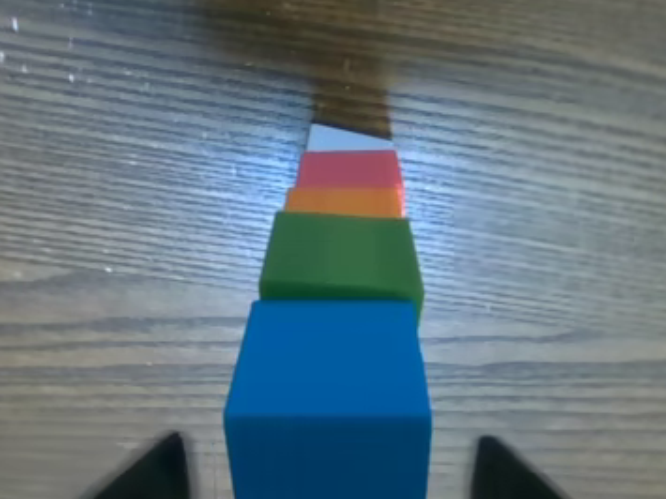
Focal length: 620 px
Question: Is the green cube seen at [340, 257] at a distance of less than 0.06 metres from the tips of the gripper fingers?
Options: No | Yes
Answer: Yes

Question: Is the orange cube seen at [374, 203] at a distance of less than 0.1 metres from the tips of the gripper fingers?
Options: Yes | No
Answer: Yes

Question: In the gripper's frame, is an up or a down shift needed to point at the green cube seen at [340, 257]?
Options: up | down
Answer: up

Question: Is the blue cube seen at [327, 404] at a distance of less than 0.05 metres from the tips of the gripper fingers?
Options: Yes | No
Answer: Yes

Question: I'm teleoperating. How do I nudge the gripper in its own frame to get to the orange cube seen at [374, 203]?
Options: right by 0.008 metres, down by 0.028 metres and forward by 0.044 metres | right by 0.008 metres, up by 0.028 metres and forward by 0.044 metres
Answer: right by 0.008 metres, up by 0.028 metres and forward by 0.044 metres

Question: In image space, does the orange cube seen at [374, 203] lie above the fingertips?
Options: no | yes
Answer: yes

